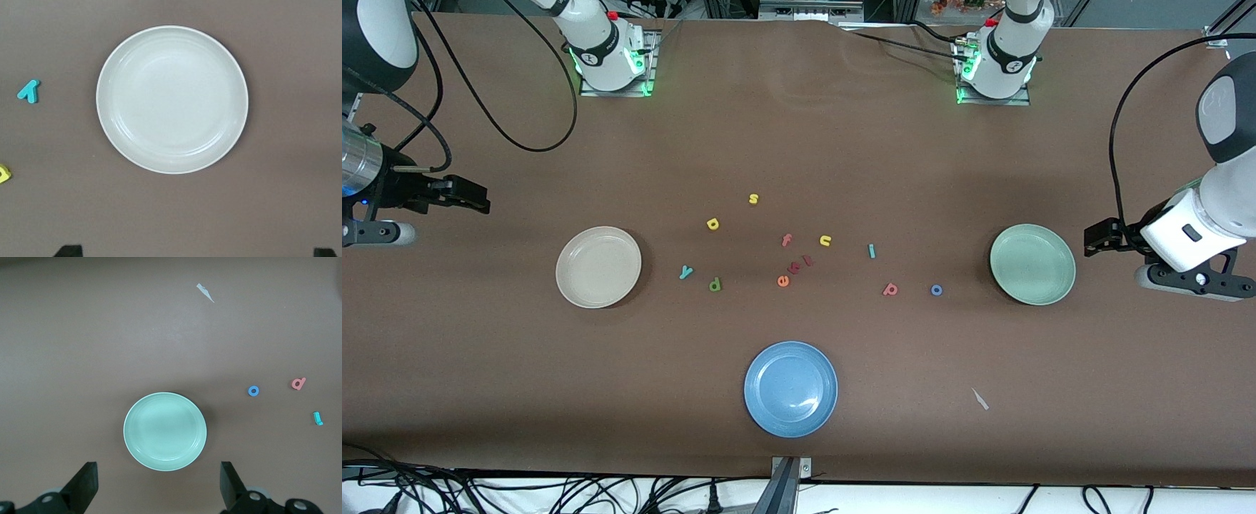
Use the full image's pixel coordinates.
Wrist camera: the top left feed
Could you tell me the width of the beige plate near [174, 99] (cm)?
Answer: Probably around 19.9 cm.
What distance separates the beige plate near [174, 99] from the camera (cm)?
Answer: Maybe 53.1 cm.
